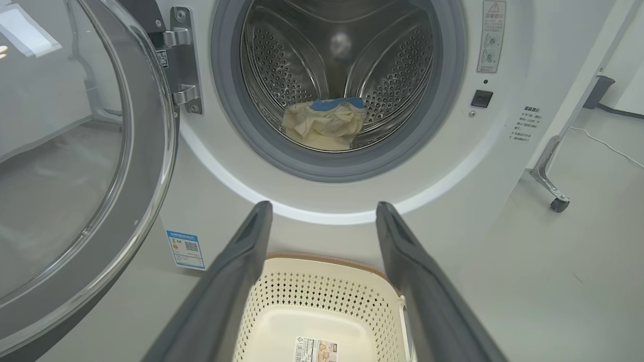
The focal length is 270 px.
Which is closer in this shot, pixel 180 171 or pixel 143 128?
pixel 143 128

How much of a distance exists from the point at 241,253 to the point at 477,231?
0.474 metres

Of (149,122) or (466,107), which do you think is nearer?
(149,122)

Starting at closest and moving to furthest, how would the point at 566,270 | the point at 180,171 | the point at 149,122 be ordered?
1. the point at 149,122
2. the point at 180,171
3. the point at 566,270

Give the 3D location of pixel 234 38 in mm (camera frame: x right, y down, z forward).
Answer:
(-114, -187, 343)

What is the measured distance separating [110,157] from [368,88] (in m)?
0.515

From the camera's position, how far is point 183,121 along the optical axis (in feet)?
1.338

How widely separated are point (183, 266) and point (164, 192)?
42.2 cm

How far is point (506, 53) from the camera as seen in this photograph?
1.028ft

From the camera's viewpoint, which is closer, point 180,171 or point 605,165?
point 180,171

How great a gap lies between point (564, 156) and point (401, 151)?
1.619 metres

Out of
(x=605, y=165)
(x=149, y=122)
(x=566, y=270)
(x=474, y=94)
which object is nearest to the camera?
(x=149, y=122)

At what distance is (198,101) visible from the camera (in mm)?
388

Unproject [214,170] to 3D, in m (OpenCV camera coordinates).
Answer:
(-0.178, -0.016, 0.447)

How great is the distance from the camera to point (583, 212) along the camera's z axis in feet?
3.353

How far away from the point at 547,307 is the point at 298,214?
2.188ft

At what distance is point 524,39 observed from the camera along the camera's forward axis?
0.296 metres

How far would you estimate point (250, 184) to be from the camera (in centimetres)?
47.4

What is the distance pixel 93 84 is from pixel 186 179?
24.1 centimetres

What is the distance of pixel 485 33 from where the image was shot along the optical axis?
30.5cm

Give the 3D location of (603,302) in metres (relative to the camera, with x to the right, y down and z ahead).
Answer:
(0.737, 0.321, 0.676)

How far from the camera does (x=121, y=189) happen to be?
0.941 feet

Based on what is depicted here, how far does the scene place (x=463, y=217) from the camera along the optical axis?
441mm
